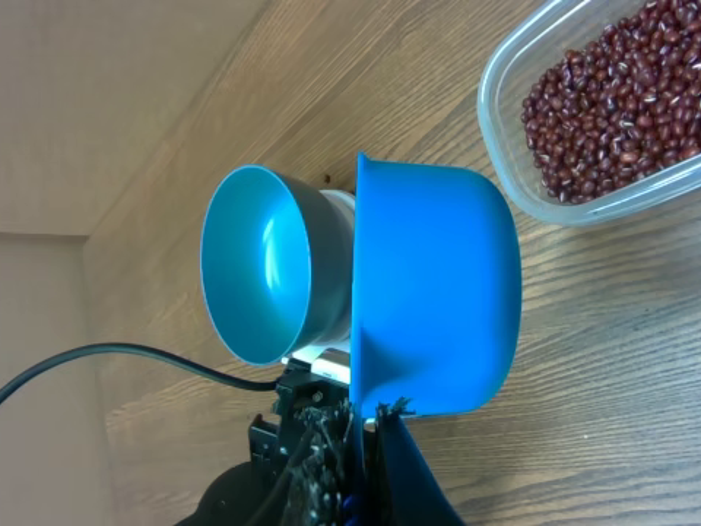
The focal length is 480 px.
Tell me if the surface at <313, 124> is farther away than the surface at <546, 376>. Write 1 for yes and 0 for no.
1

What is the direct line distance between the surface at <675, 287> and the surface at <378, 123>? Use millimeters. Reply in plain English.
From the surface at <675, 287> to the surface at <378, 123> it is 270 millimetres.

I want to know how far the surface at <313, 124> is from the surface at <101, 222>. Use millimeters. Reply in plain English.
The real-world distance between the surface at <313, 124> and the surface at <101, 222> is approximately 673 millimetres.

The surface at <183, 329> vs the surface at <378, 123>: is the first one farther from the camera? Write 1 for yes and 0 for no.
1

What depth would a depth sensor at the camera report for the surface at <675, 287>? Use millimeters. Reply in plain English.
Looking through the camera, the surface at <675, 287> is about 266 millimetres away.

